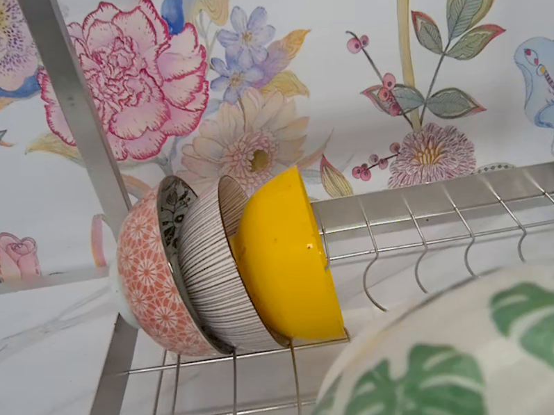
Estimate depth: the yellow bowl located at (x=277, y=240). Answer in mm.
262 mm
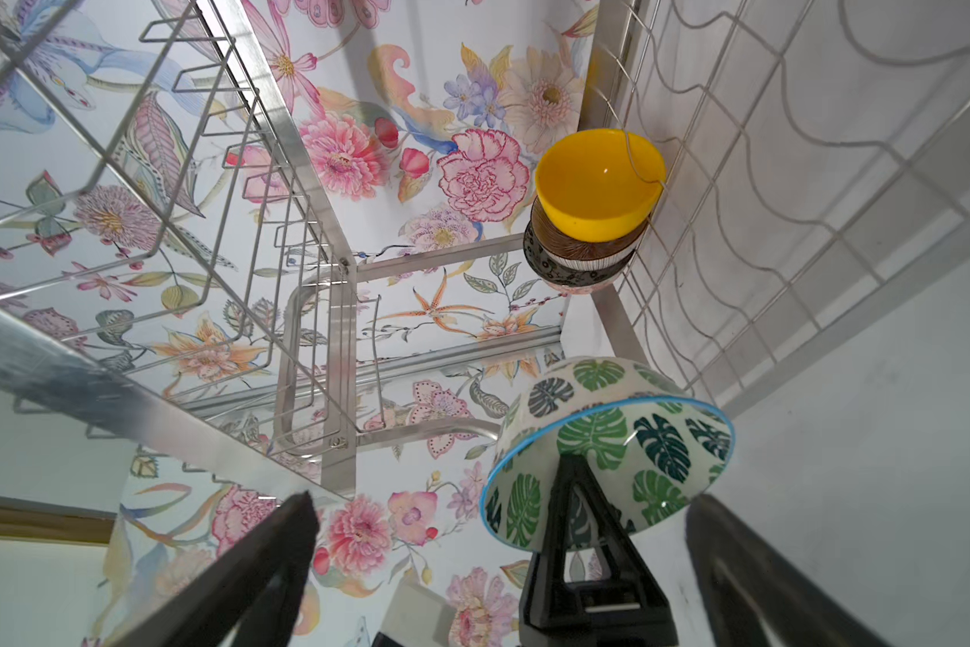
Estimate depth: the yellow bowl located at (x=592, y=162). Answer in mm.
369 mm
